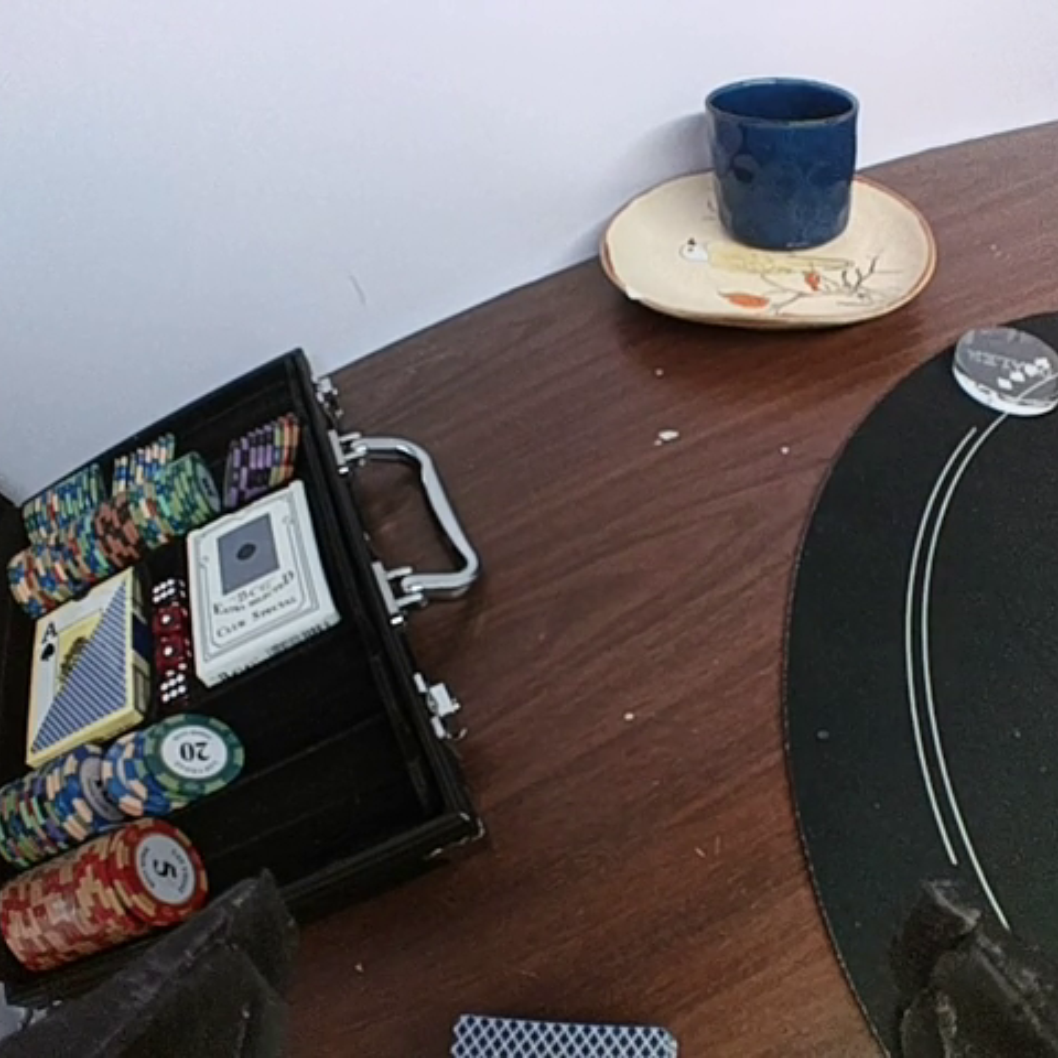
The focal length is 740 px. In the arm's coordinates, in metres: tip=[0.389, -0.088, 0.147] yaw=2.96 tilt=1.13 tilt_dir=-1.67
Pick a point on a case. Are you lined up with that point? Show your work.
Case: at (349, 799)
Spot straight below the gripper: (667, 1010)
Gap right in the image ≈ -0.110 m
Gap up in the image ≈ 0.071 m
Image right, in the arm's axes = (cos(yaw), sin(yaw)) = (cos(2.96), sin(2.96)) = (-0.984, 0.181)
Image up, in the arm's axes = (-sin(yaw), cos(yaw)) = (-0.181, -0.984)
Move = gap right × image right + gap up × image up = -0.110 × (-0.984, 0.181) + 0.071 × (-0.181, -0.984) = (0.095, -0.090) m
Target = tip + move = (0.389, -0.088) + (0.095, -0.090) = (0.484, -0.178) m
Distance to move = √(0.095² + (-0.090)²) = 0.131 m
Lined up (within 0.02 m)? 0.131 ≥ 0.02, so no
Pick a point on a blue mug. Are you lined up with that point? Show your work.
Blue mug: at (779, 131)
Spot straight below the gripper: (667, 1010)
Gap right in the image ≈ 0.094 m
Gap up in the image ≈ 0.372 m
Image right, in the arm's axes = (cos(yaw), sin(yaw)) = (cos(2.96), sin(2.96)) = (-0.984, 0.181)
Image up, in the arm's axes = (-sin(yaw), cos(yaw)) = (-0.181, -0.984)
Move = gap right × image right + gap up × image up = 0.094 × (-0.984, 0.181) + 0.372 × (-0.181, -0.984) = (-0.160, -0.349) m
Target = tip + move = (0.389, -0.088) + (-0.160, -0.349) = (0.229, -0.437) m
Distance to move = √((-0.160)² + (-0.349)²) = 0.384 m
Lined up (within 0.02 m)? 0.384 ≥ 0.02, so no
